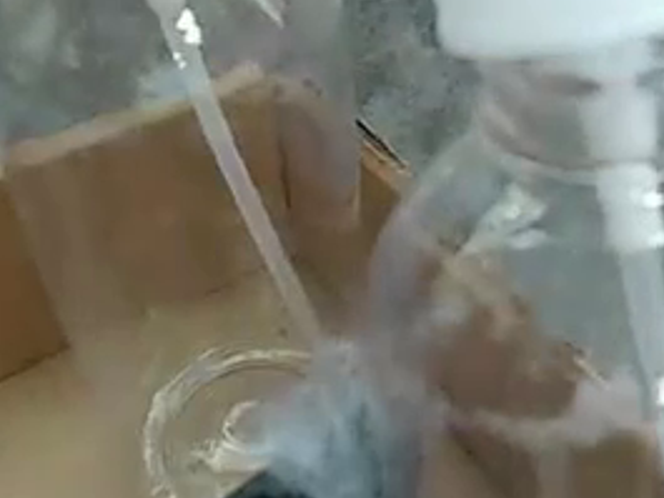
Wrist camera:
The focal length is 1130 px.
Operator: Estimate the camera's range to the spot at pixel (176, 103).
Robot: 13 cm
Operator: Please report how much more distance separates the camera from the spot at pixel (369, 86) than from the spot at pixel (191, 211).
Robot: 11 cm
Operator: What depth does the camera see the spot at pixel (640, 461) at?
Robot: 9 cm
Operator: Can you see whether the spot at pixel (362, 93) or the spot at pixel (149, 11) is farther from the camera?
Robot: the spot at pixel (362, 93)
Operator: How far does the spot at pixel (191, 211) sit from the spot at pixel (542, 3)?
Robot: 7 cm
Operator: What depth does the camera see the spot at pixel (542, 3) at?
Robot: 7 cm
Operator: Estimate the real-world distance between the spot at pixel (176, 103) and the spot at pixel (149, 11).
Robot: 1 cm
